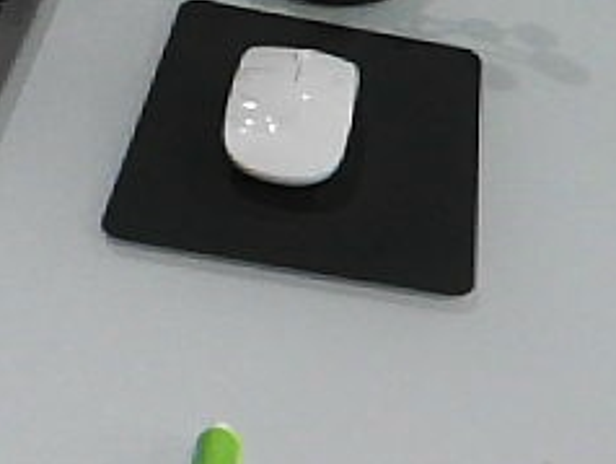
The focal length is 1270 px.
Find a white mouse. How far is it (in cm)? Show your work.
Location: (291, 110)
Edges: (227, 99), (348, 129)
Span in pixels = √((348 - 227)² + (129 - 99)²) = 125 px
Physical span ≈ 5.8 cm
Distance from the camera = focal length · physical span / span in pixels = 1270 · 5.8 / 125 = 58.9 cm
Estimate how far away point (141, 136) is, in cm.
59.5
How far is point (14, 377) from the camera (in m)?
0.483
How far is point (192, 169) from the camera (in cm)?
58.4
